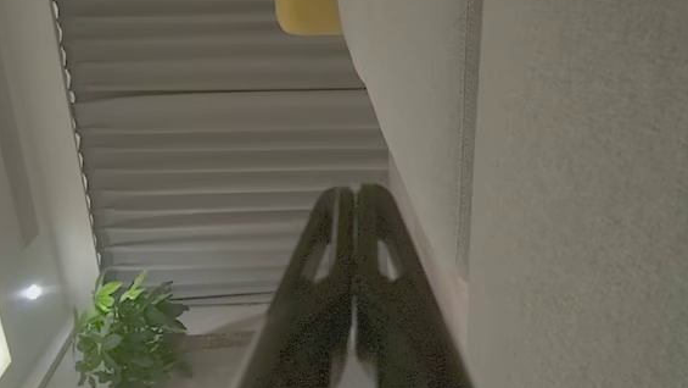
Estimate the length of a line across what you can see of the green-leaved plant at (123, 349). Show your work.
Physical size ≈ 61.0 cm
Edge pixels: (74, 352), (180, 346)
Apparent size = √((180 − 74)² + (352 − 346)²) = 106 px
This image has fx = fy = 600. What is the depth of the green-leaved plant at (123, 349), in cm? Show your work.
Distance = focal length × physical size ÷ apparent size = 600 × 61.0 ÷ 106 = 345.3 cm
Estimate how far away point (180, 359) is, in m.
3.774
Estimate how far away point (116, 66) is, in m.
3.833
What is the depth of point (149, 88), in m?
3.895
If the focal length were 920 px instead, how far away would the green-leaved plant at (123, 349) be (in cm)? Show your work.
Distance = focal length × physical size ÷ apparent size = 920 × 61.0 ÷ 106 = 529.4 cm
